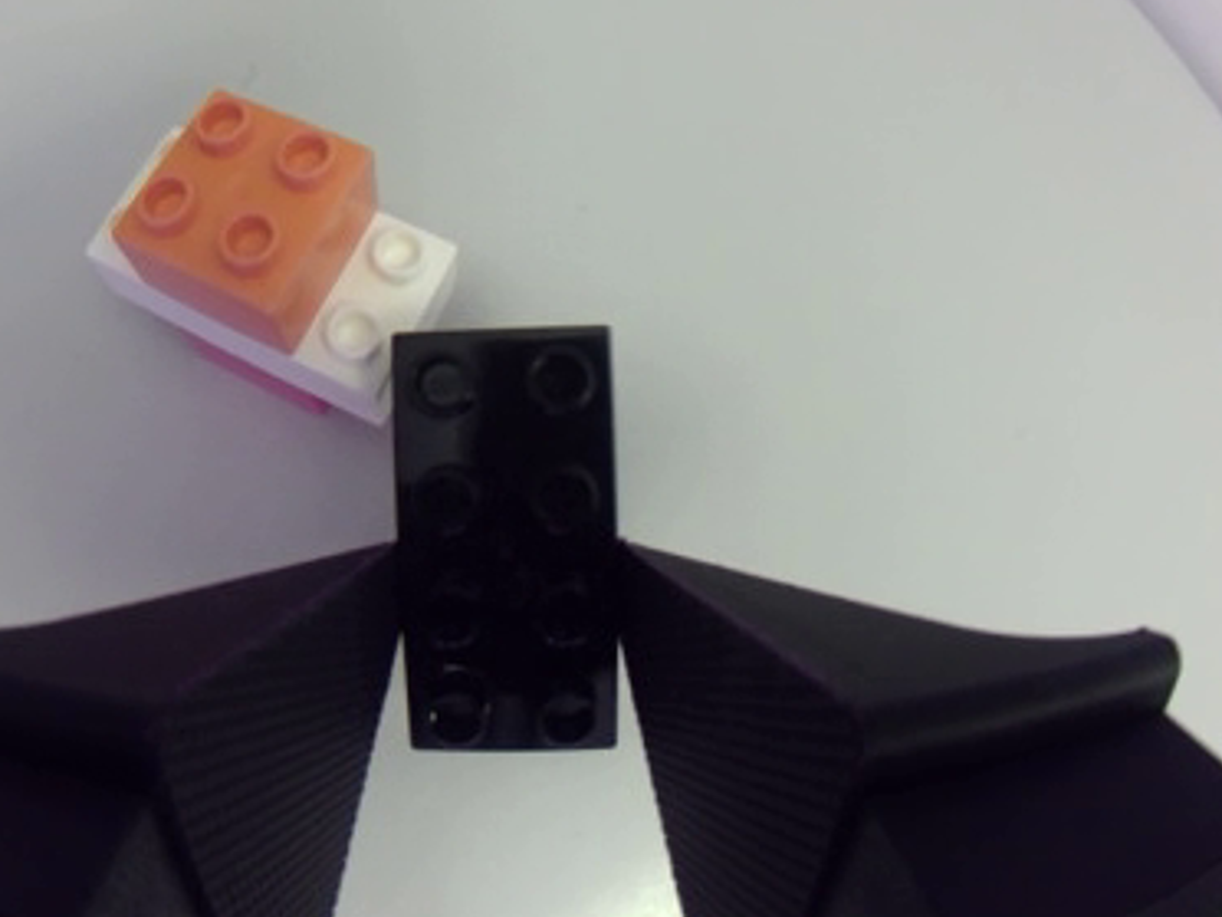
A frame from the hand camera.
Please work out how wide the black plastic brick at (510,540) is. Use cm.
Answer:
2.9 cm
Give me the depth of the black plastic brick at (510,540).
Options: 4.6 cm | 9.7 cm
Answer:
9.7 cm
